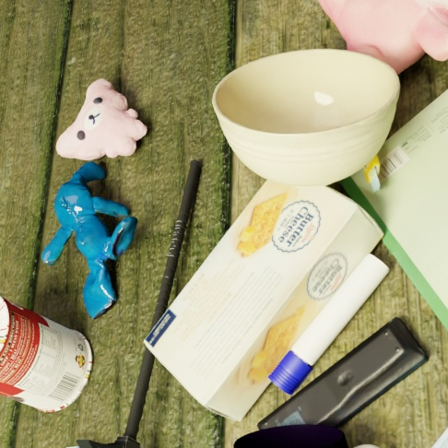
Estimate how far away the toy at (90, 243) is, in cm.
86.9
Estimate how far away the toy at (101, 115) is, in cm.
92.4
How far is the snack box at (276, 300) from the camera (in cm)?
72.9
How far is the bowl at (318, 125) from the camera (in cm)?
69.7
